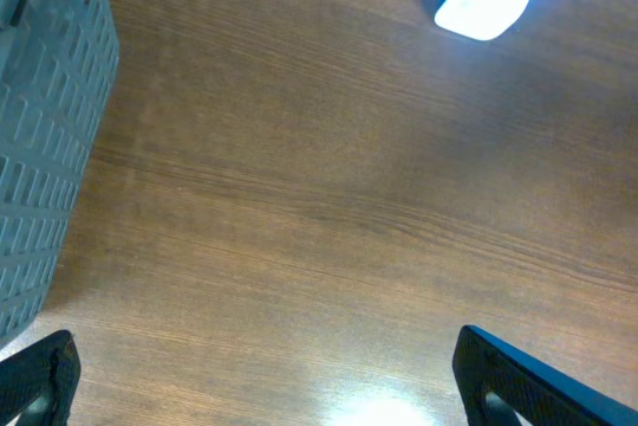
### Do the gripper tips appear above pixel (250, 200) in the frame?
no

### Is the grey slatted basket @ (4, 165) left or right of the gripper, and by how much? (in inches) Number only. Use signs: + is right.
-6.5

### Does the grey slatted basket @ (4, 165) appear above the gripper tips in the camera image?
yes

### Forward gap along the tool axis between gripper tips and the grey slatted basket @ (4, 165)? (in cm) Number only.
15.3

